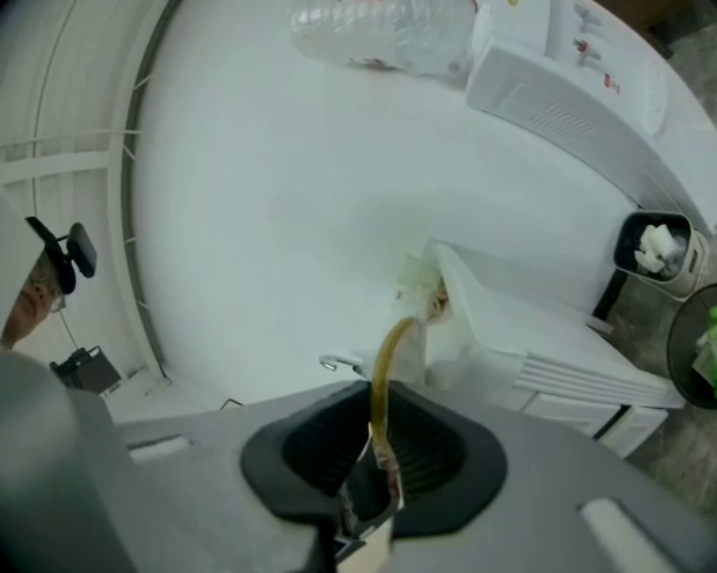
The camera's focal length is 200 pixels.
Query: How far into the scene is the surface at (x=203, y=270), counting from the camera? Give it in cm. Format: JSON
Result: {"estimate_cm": 91}
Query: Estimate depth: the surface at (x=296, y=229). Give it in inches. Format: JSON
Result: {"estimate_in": 27}
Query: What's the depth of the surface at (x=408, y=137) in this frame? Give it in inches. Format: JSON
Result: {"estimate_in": 19}
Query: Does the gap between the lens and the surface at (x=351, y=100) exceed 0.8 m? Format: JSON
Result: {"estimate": false}
